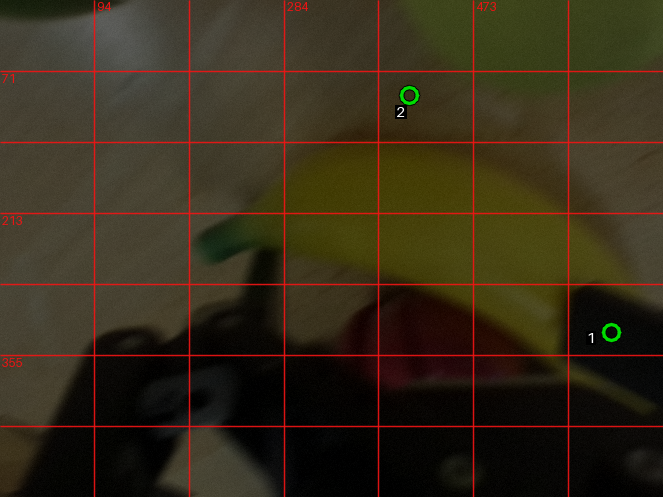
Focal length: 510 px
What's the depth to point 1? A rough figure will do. around 12 centimeters
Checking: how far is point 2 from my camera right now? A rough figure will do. around 14 centimeters
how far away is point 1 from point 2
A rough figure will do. around 8 centimeters
